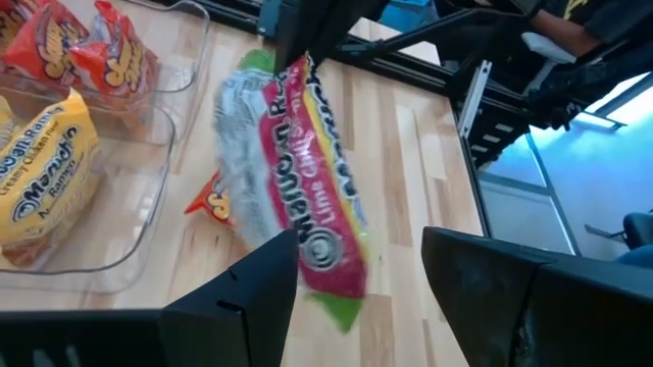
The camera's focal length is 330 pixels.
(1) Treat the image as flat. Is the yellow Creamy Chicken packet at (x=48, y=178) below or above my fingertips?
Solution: Above.
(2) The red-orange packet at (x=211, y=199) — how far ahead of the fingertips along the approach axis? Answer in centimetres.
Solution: 24.6 centimetres.
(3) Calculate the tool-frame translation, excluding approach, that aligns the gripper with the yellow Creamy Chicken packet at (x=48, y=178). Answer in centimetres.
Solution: Left 24.0 centimetres; down 3.0 centimetres.
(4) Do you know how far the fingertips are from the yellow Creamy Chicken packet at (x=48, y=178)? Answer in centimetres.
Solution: 28.8 centimetres.
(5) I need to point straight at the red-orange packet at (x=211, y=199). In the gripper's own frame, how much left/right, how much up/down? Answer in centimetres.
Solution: Left 14.3 centimetres; down 8.4 centimetres.
